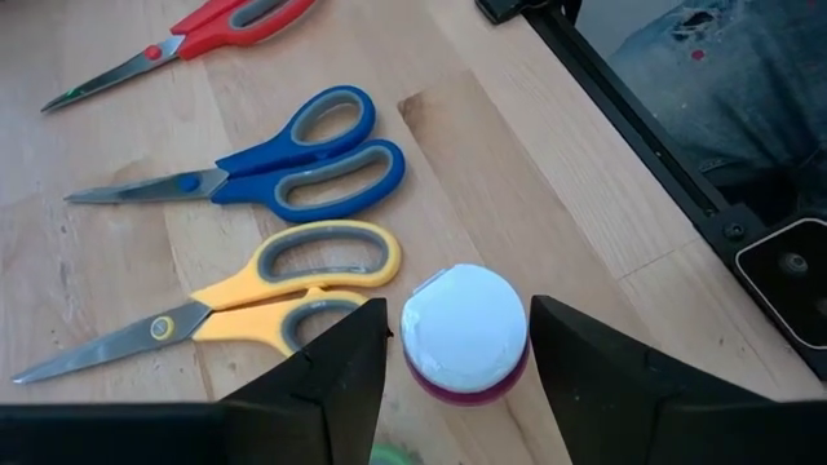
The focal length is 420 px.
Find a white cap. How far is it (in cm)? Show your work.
Location: (463, 314)
Endpoints: (417, 369), (513, 289)
Size in pixels = sqrt((513 - 417)**2 + (369 - 289)**2) = 125 px
Actual size ~ 2.6 cm
Depth = focal length * actual size / size in pixels = 420 * 2.6 / 125 = 8.7 cm
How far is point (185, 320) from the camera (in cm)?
19.5
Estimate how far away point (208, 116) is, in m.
0.24
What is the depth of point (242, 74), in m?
0.25
